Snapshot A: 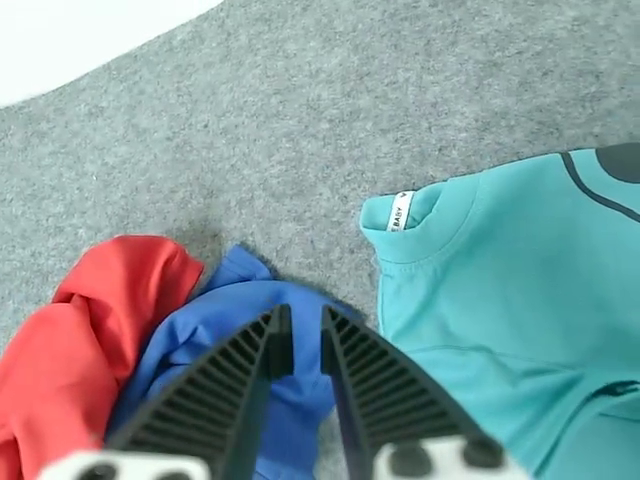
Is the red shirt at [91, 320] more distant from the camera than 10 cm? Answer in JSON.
{"result": true}
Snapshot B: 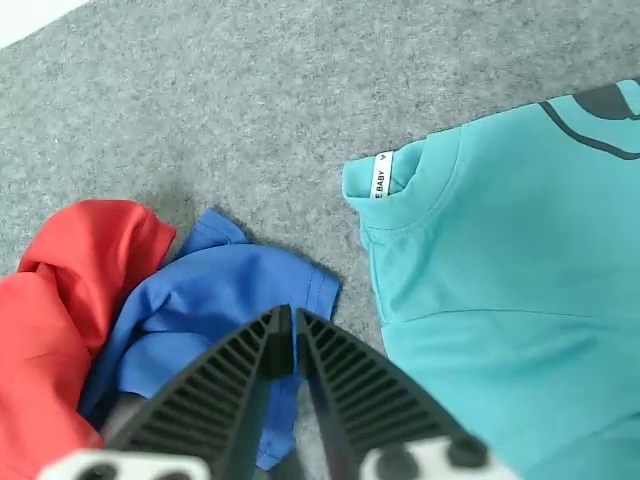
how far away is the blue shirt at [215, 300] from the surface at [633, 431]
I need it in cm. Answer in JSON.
{"result_cm": 22.9}
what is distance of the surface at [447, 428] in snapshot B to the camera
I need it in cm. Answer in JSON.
{"result_cm": 8.3}
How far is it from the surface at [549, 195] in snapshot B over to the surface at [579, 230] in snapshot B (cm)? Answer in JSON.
{"result_cm": 2.4}
